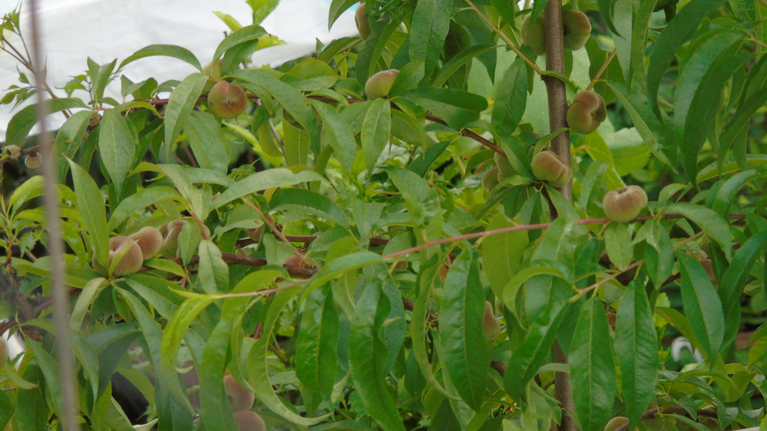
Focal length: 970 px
I want to know how far the green leaf located at (x=464, y=329) is from the peach on branch located at (x=624, y=203). 18.1 centimeters
Could you check if the surface at (x=403, y=81) is closer to the camera than 70 centimeters? No
From the camera, how far is the peach on branch located at (x=624, y=203)? 83.0 centimeters
Estimate the distance from the camera to the green leaf located at (x=464, y=329). 77.9 centimeters
Is the gap between the camera and the surface at (x=361, y=323) smaller than 32 centimeters? No
